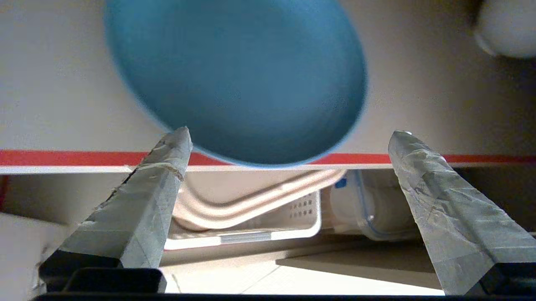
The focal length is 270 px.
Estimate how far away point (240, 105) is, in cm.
20.8
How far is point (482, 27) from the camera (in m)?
0.359
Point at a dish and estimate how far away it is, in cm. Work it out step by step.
Pixel: (234, 79)
Endpoints: (125, 84), (367, 84)
Span in the image = 367 - 125 = 242 px
True span ~ 18.2 cm
Depth = focal length * true span / span in the image = 270 * 18.2 / 242 = 20.3 cm
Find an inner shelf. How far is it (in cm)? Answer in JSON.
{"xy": [63, 159], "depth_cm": 15.6}
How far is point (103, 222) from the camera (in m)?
0.077
